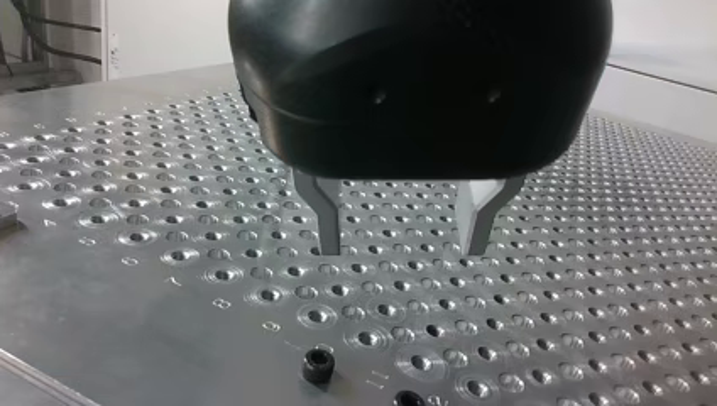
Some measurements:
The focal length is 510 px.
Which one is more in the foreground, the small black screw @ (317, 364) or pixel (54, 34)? the small black screw @ (317, 364)
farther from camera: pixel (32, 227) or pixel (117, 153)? pixel (117, 153)
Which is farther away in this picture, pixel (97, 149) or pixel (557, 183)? pixel (557, 183)
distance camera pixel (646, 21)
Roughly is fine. 1153 millimetres
